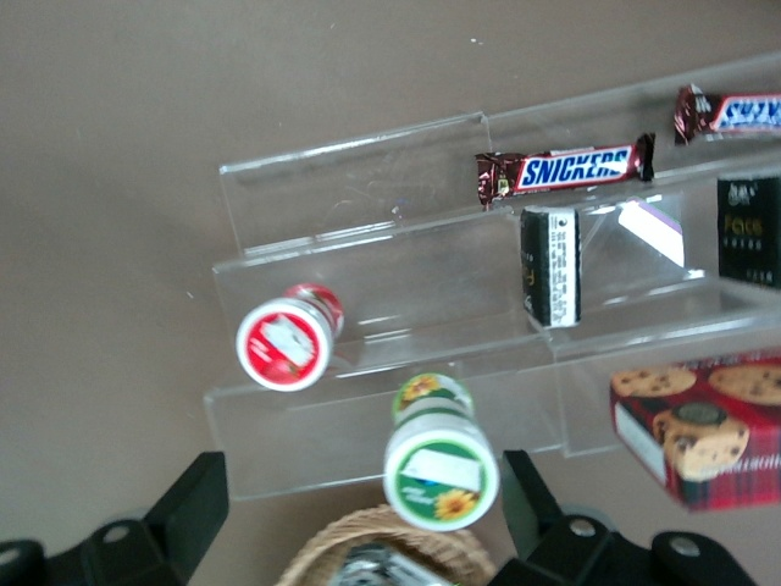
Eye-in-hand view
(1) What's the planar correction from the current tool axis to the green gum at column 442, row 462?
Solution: You'd move 3.1 cm to the right and 3.4 cm down.
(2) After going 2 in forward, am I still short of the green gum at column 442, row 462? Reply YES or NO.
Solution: YES.
